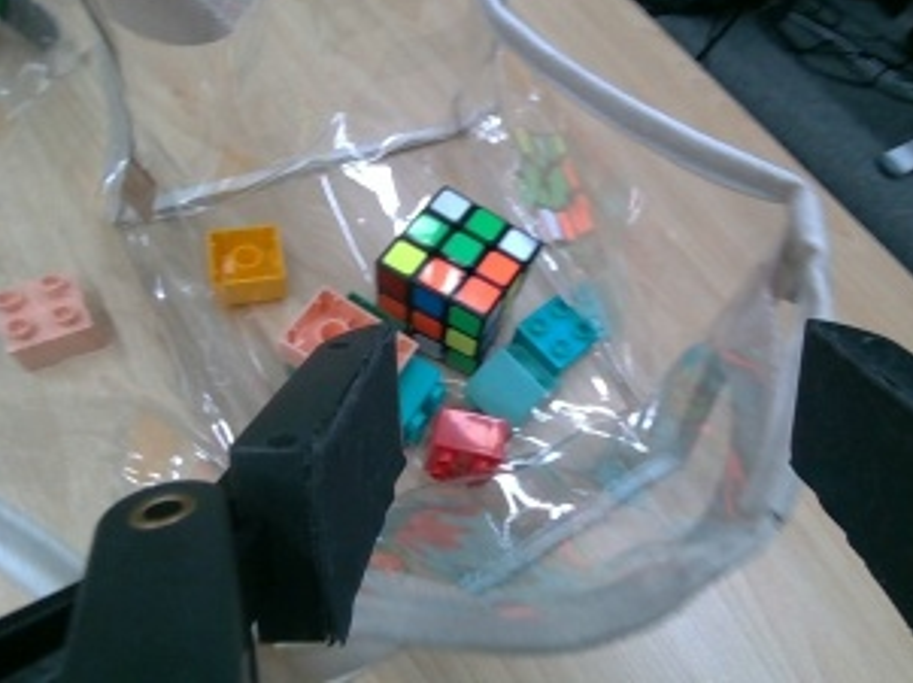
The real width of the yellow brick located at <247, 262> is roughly 34 millimeters.
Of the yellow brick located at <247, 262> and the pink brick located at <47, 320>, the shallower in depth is the pink brick.
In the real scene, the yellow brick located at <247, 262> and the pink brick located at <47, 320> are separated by 83 millimeters, point to point.
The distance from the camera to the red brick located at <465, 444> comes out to 281 millimeters.
